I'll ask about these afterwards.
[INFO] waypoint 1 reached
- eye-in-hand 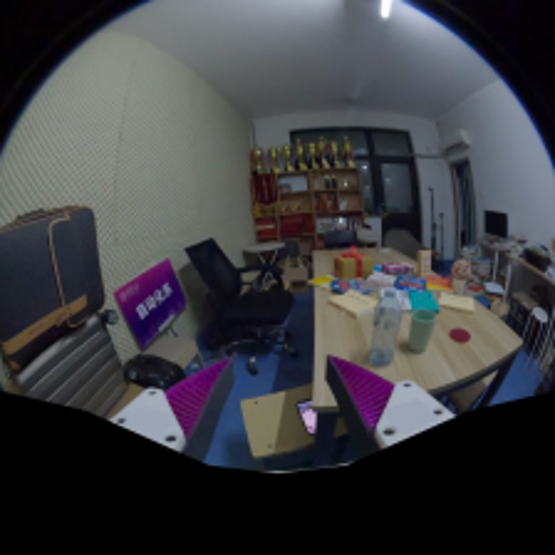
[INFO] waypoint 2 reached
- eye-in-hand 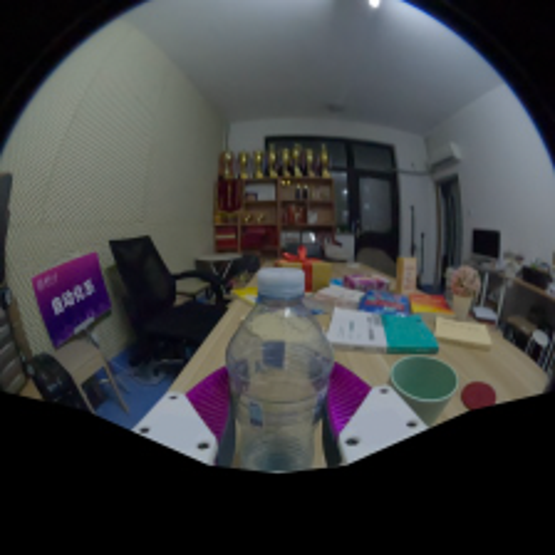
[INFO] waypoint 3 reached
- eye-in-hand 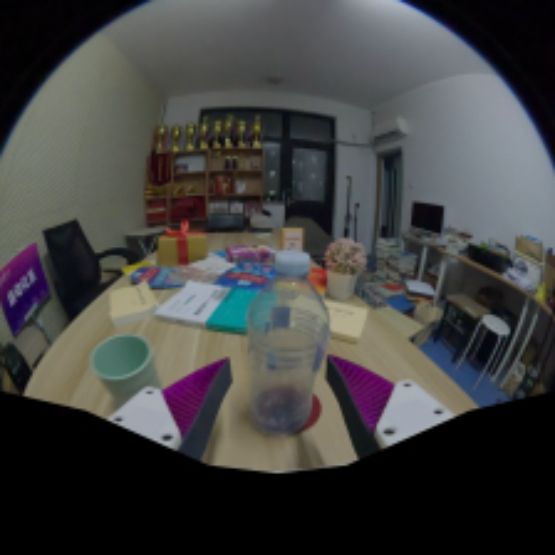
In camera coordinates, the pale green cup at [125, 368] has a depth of 0.21 meters.
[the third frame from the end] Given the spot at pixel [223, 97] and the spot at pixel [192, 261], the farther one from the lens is the spot at pixel [223, 97].
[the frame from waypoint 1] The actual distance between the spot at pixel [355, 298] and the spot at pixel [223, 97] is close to 3.15 meters.
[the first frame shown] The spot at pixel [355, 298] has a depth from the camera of 0.91 meters.
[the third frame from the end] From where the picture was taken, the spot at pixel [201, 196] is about 2.05 meters away.
